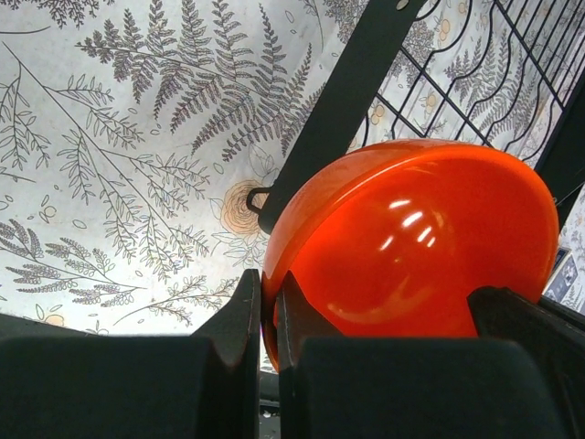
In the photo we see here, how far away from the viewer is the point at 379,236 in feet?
0.56

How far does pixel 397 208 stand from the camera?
168 millimetres

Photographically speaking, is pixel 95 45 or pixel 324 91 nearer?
pixel 95 45

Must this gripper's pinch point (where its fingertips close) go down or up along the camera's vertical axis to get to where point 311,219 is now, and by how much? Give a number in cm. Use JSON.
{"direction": "up", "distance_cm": 2.0}

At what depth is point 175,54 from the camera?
8.85 inches

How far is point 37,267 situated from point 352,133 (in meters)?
0.19

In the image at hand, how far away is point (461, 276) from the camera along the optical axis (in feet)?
0.57

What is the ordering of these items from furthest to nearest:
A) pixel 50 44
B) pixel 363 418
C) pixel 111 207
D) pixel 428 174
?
pixel 111 207
pixel 50 44
pixel 428 174
pixel 363 418

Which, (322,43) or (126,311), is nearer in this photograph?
(126,311)

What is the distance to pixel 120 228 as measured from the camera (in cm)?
23.2

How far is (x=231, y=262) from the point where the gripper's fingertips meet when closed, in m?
0.14

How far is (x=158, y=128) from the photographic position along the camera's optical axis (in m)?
0.23

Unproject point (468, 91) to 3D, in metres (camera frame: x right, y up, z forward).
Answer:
(0.163, 0.118, 0.369)

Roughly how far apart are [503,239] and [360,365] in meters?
0.15

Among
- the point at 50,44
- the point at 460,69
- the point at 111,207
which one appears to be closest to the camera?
the point at 50,44

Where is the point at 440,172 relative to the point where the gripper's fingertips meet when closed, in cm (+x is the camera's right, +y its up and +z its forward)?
(6.3, 3.8, 0.2)

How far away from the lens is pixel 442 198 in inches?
6.36

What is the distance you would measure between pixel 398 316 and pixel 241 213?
0.442 ft

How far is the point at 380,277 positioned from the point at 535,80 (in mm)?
367

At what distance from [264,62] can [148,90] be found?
0.254 ft

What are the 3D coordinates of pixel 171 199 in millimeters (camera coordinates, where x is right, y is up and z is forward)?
(-76, 12, 244)

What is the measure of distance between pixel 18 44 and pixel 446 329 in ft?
0.79

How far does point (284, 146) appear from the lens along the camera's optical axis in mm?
279

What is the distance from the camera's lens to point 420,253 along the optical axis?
0.17m

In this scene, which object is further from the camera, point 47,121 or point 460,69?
point 460,69

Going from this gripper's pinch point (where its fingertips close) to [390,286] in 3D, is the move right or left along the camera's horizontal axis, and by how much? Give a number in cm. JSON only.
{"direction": "right", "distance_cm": 5.2}

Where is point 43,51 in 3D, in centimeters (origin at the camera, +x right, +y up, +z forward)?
(-12.5, 8.4, 19.1)
